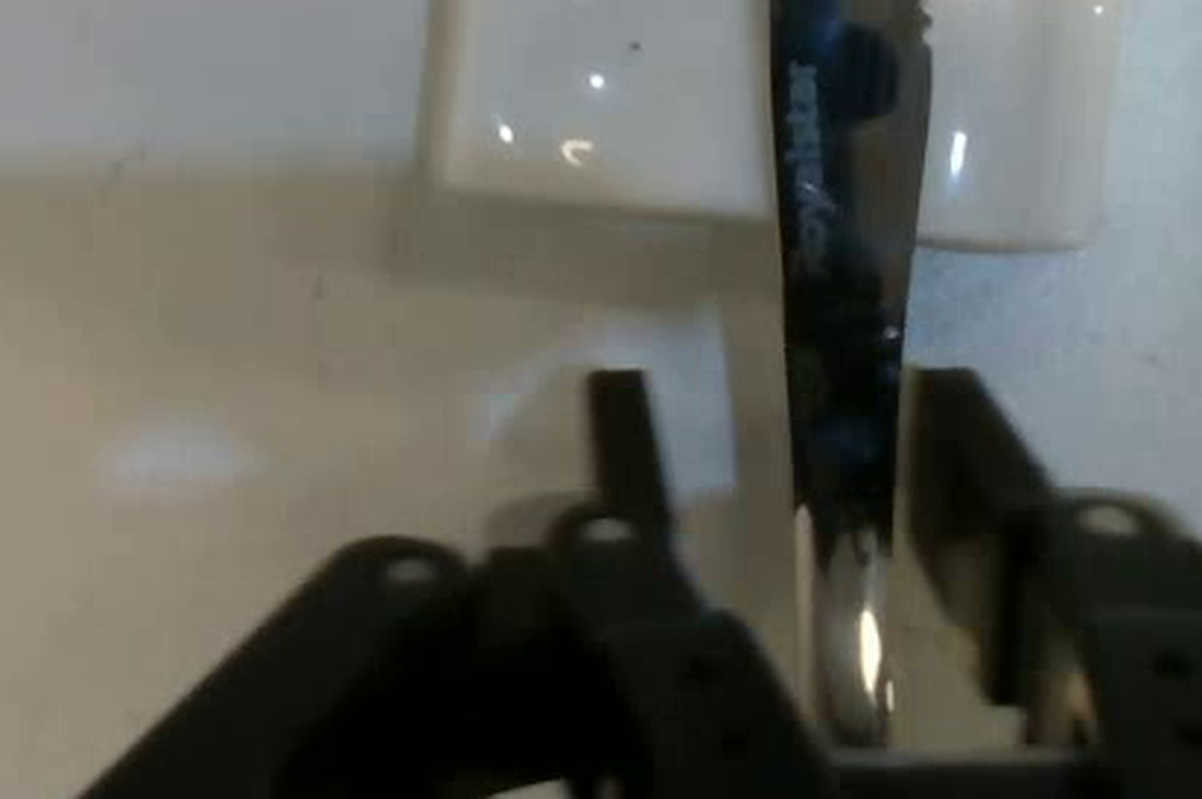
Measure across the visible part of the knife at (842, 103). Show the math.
Real span ≈ 1.6 cm
Edge pixels: (774, 103), (926, 103)
Span in the image = 926 - 774 = 152 px
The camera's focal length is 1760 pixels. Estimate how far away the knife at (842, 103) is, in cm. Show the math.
Distance = focal length · real span / span in the image = 1760 · 1.6 / 152 = 18.5 cm
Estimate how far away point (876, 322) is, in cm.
19.6
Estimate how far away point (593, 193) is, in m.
0.200
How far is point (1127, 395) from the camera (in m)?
0.212
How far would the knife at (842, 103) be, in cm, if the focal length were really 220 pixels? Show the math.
Distance = focal length · real span / span in the image = 220 · 1.6 / 152 = 2.3 cm
